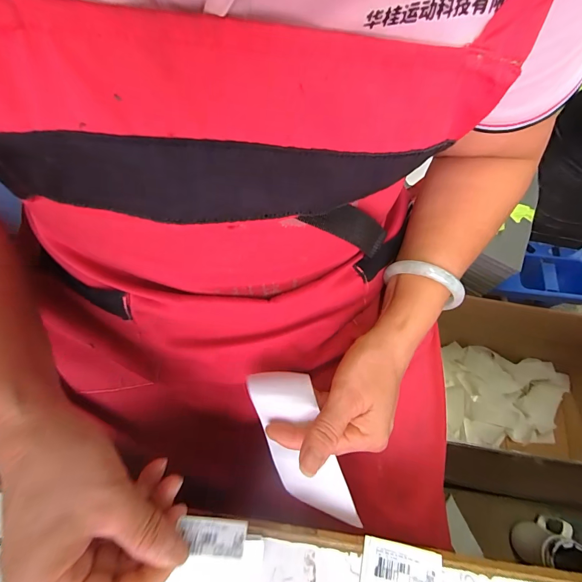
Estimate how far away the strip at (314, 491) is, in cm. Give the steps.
Opposite edges: (284, 372), (338, 520)
True size ≈ 13.0 cm
Apparent size = √((338 − 284)² + (520 − 372)²) = 158 px
Focal length ≈ 330 px
Distance from the camera = focal length × true size ÷ apparent size = 330 × 13.0 ÷ 158 = 27.2 cm
